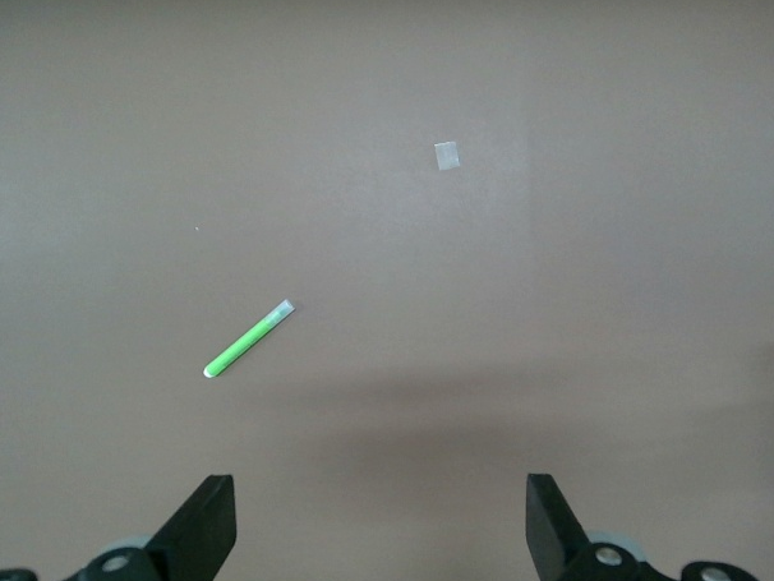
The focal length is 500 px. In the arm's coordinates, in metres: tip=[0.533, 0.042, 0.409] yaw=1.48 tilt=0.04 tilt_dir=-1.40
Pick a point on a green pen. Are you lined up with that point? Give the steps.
Green pen: at (273, 318)
Going straight down, the gripper lands at: (418, 316)
Offset right in the image ≈ -0.168 m
Offset up in the image ≈ 0.000 m
Image right, in the arm's axes = (cos(yaw), sin(yaw)) = (cos(1.48), sin(1.48)) = (0.091, 0.996)
Image up, in the arm's axes = (-sin(yaw), cos(yaw)) = (-0.996, 0.091)
Move = offset right * image right + offset up * image up = -0.168 * (0.091, 0.996) + 0.000 * (-0.996, 0.091) = (-0.015, -0.167) m
New position = tip + move = (0.533, 0.042) + (-0.015, -0.167) = (0.518, -0.125) m
Length of the move = sqrt((-0.015)^2 + (-0.167)^2) = 0.168 m
Lined up (within 0.02 m)? 0.168 >= 0.02, so no
